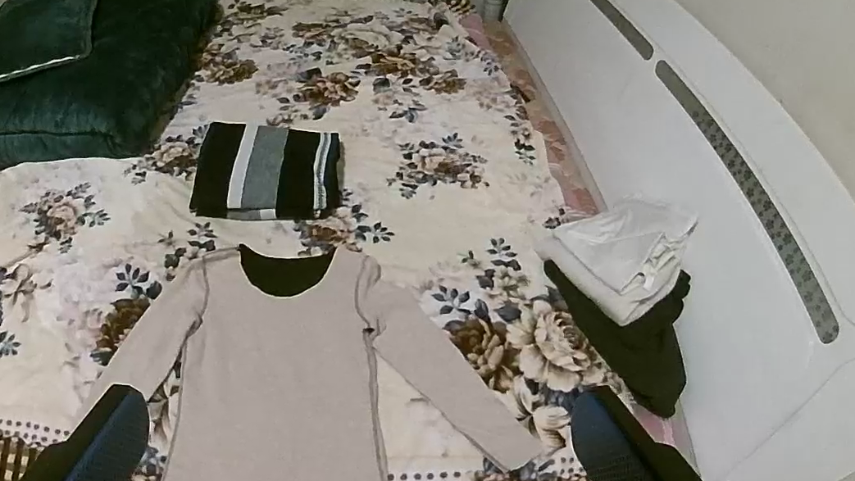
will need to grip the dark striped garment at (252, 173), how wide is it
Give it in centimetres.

My estimate is 10.5 cm.

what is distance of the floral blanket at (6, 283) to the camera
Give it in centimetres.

Somewhere near 31.2 cm.

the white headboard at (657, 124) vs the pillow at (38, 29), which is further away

the pillow

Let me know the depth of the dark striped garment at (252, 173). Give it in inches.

That's 13.8 in.

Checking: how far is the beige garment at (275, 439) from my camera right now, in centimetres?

Looks like 23.6 cm.

